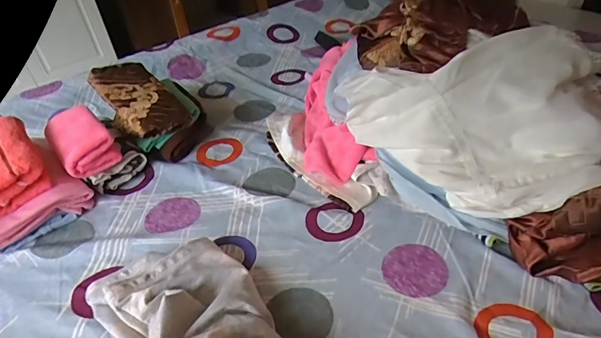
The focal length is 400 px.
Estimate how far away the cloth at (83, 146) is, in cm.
76.3
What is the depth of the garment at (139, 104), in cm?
82.2
